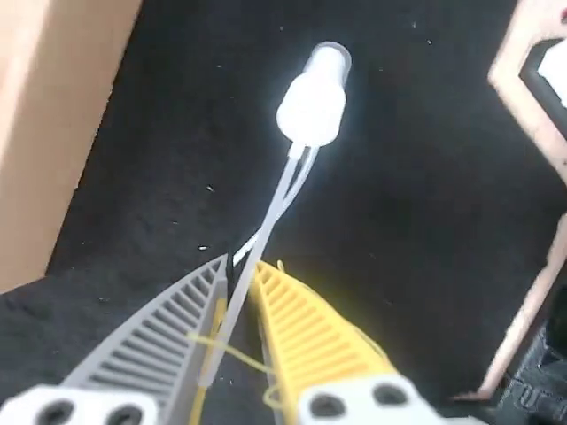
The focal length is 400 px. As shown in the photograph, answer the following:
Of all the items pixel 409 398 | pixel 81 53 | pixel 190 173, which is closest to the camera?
pixel 409 398

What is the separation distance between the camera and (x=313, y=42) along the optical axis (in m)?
0.183

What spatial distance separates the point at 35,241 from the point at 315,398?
151mm

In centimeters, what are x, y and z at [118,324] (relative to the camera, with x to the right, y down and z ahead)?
(-7.8, 6.0, 20.6)

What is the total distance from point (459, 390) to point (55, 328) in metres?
0.200

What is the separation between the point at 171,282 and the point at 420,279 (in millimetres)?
117

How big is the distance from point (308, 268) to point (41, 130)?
124mm

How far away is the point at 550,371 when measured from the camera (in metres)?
0.174

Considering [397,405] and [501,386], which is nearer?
[397,405]

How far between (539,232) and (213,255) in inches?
5.70

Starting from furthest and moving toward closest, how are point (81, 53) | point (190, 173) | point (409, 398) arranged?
point (190, 173), point (81, 53), point (409, 398)

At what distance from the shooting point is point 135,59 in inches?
7.74

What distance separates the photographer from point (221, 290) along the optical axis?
117mm

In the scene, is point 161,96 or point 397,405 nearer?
point 397,405

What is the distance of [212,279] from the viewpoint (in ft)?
0.388

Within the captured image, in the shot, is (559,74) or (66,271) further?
(66,271)

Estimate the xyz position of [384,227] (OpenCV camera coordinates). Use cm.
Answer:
(5.0, 0.9, 18.1)

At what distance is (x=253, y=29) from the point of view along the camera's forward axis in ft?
0.610

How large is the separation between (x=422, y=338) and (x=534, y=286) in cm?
5.2

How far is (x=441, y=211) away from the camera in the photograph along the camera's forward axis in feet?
0.581

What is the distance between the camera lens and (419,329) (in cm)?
18.1

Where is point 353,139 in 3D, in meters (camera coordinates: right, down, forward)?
(0.036, -0.030, 0.181)

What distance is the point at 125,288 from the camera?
203 millimetres
